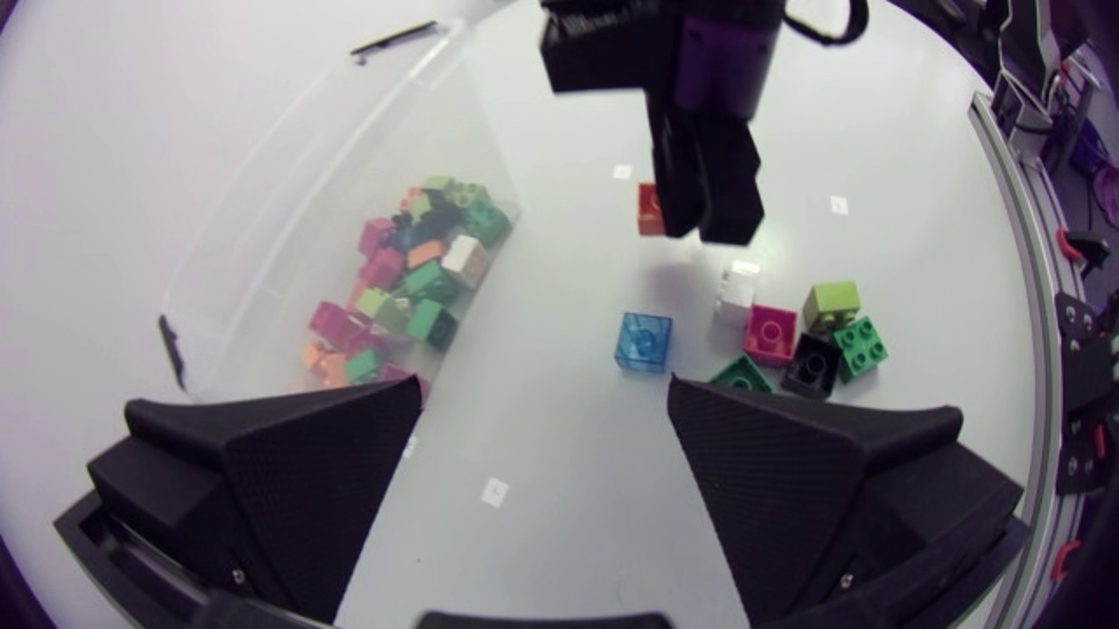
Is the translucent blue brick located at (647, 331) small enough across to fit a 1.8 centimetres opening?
Nope
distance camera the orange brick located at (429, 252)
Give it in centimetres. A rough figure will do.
26
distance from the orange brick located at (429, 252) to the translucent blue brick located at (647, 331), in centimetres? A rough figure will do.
15
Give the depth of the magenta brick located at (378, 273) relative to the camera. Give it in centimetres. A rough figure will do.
22
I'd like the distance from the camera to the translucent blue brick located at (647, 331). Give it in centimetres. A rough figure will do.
24
